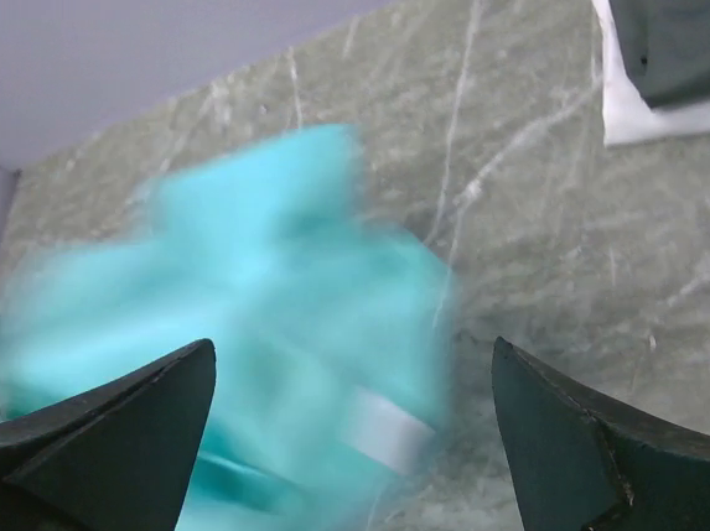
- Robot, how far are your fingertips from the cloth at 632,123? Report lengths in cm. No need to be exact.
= 33
